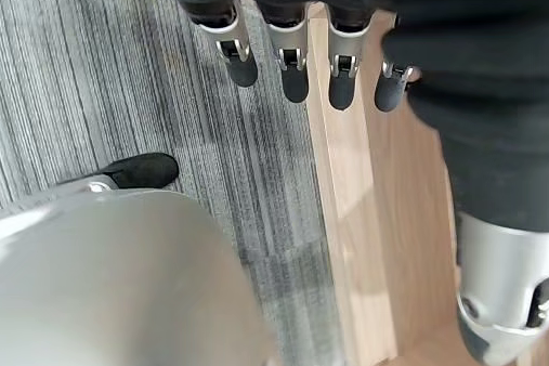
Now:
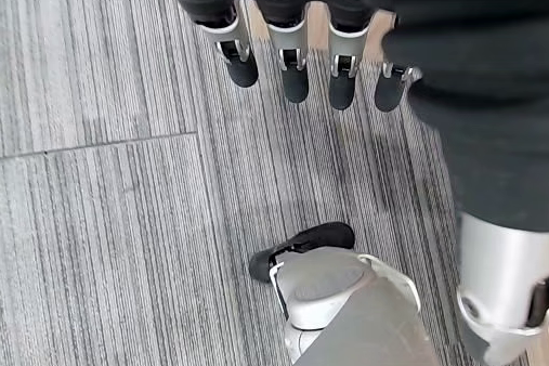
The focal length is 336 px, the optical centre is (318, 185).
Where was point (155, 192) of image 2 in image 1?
out of view
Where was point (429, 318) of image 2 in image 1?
[252, 238]
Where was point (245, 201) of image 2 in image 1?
[40, 126]
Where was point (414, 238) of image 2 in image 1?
[240, 168]
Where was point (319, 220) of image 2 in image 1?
[138, 149]
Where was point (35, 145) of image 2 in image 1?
out of view
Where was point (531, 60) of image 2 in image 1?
on the gripper
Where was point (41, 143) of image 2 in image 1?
out of view
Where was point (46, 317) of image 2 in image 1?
out of view
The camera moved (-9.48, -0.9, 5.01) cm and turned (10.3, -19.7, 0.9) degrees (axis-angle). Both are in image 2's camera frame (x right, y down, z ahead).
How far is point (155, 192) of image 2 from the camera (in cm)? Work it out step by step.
Same point in image 1: out of view, so can't triangulate
Depth ≈ 54.2 cm
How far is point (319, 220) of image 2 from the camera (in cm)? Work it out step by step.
Same point in image 1: (138, 149)
Lens distortion: small
Corrected for the turn = (138, 149) rotated by (-10.3, 19.7, -0.9) degrees = (268, 212)
Shift in x = 268 − 319 = -51 px
Pixels from centre = 268 − 318 = -50 px
Depth = (focal length × move right − pixels from centre × move ahead) / shift = (336 × (-9.48) − (-50) × 5.01) / (-51) = (-3185.28 − (-250.5)) / (-51) = -2934.78 / (-51) = 57.5 cm
